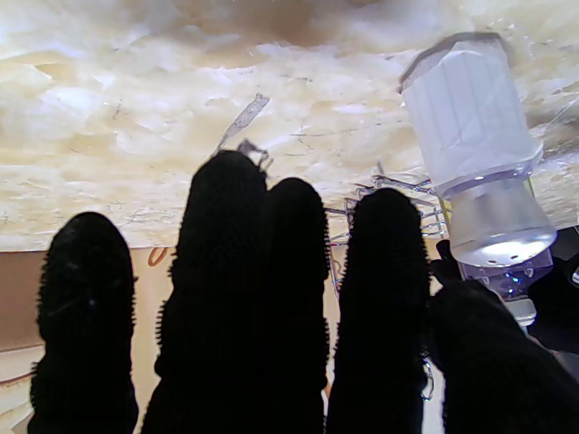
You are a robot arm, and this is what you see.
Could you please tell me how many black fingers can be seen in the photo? Five fingers
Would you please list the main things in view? Black gripper fingers, a shaker with a faceted clear body and a silvery top, a wire rack or basket, and a pale mottled surface are in view.
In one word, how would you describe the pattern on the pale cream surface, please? Marbled
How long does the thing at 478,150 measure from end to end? About 98 mm
